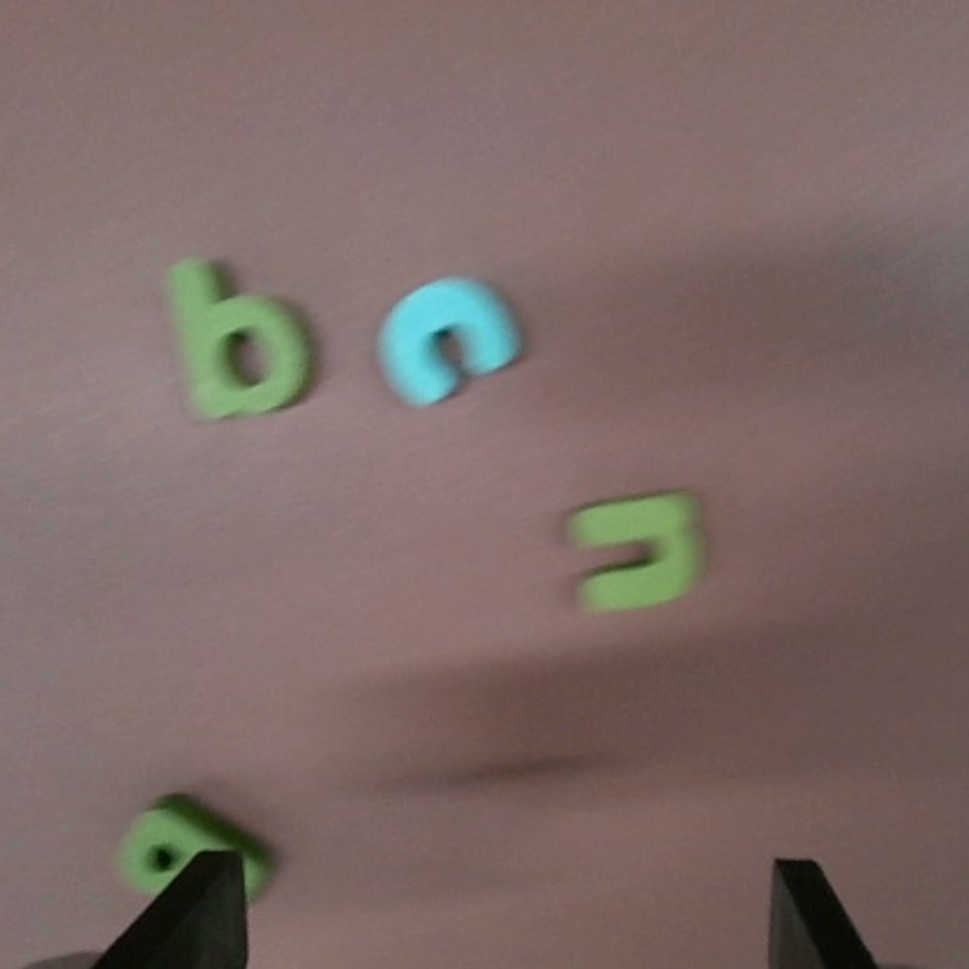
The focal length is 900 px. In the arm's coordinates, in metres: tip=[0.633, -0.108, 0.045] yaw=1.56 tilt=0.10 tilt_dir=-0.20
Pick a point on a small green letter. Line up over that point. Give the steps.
Small green letter: at (213, 321)
Going straight down, the gripper lands at: (525, 788)
Gap right in the image ≈ -0.060 m
Gap up in the image ≈ 0.108 m
Image right, in the arm's axes = (cos(yaw), sin(yaw)) = (cos(1.56), sin(1.56)) = (0.011, 1.000)
Image up, in the arm's axes = (-sin(yaw), cos(yaw)) = (-1.000, 0.011)
Move = gap right × image right + gap up × image up = -0.060 × (0.011, 1.000) + 0.108 × (-1.000, 0.011) = (-0.109, -0.059) m
Goal = tip + move = (0.633, -0.108) + (-0.109, -0.059) = (0.524, -0.167) m
Length of the move = √((-0.109)² + (-0.059)²) = 0.124 m
Lined up before moving (within 0.02 m)? 0.124 ≥ 0.02, so no
